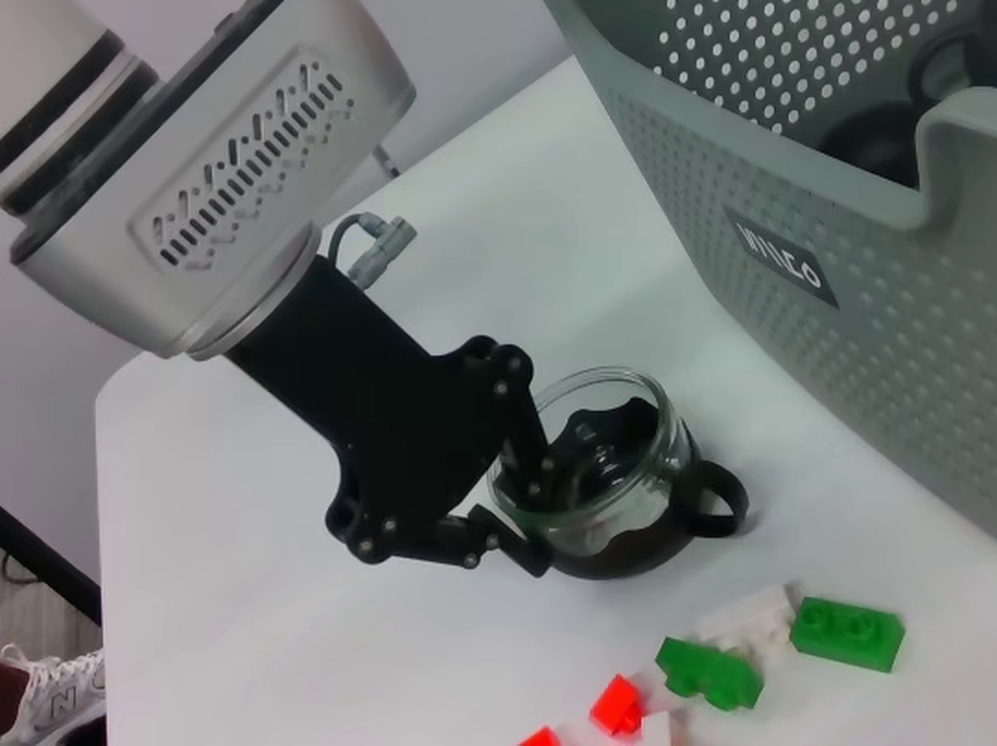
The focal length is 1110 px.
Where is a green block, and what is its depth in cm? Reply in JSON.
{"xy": [832, 630], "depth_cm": 34.8}
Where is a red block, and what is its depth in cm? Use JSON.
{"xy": [614, 713], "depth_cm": 36.2}
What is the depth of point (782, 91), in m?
0.51
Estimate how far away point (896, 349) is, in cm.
30.7
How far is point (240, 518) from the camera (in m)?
0.57
